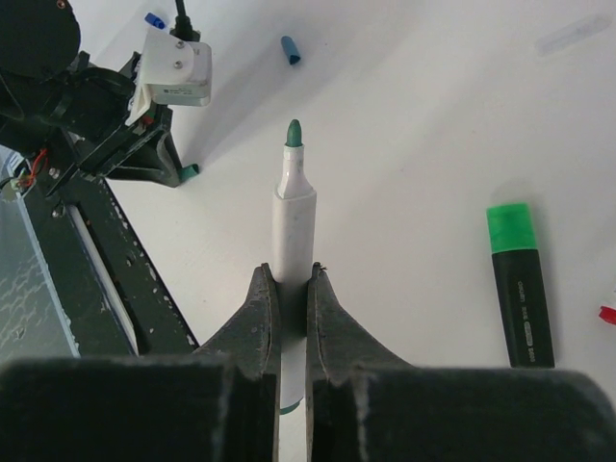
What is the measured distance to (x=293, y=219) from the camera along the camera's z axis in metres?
0.114

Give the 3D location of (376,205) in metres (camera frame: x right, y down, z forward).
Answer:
(0.055, -0.020, 0.333)

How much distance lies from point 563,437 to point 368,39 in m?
0.402

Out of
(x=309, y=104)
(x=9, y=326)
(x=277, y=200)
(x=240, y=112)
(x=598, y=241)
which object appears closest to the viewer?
(x=277, y=200)

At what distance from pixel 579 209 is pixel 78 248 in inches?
19.16

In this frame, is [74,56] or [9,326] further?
[9,326]

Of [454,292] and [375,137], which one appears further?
[375,137]

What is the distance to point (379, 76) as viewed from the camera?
366 millimetres

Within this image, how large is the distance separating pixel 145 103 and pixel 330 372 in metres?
0.284

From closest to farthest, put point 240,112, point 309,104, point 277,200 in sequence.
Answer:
1. point 277,200
2. point 309,104
3. point 240,112

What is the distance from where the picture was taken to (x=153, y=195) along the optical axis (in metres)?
0.448

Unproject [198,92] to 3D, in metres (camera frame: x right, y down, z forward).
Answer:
(-0.078, -0.099, 0.295)

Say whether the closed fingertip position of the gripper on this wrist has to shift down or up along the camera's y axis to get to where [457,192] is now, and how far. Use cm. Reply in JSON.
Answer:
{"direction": "up", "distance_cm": 4.6}

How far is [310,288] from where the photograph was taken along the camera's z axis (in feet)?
0.398

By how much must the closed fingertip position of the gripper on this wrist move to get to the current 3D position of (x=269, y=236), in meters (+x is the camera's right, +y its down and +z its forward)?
(-0.030, -0.012, 0.220)

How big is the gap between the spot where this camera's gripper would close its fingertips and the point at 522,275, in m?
0.178

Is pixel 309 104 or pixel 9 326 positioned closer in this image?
pixel 309 104

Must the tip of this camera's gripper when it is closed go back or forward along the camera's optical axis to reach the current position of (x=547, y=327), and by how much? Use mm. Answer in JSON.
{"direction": "forward", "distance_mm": 103}

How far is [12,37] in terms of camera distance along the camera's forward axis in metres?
0.221

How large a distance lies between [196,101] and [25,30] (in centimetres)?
11.1

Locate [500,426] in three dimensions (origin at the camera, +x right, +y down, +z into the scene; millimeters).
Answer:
(15, 15, 32)

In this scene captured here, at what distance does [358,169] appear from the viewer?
1.146 feet

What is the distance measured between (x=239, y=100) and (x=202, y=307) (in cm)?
21.5

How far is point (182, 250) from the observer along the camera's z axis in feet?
1.341

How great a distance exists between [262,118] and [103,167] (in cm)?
15.4

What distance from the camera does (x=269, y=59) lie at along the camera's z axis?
43.1cm

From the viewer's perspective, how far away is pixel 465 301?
0.936 feet
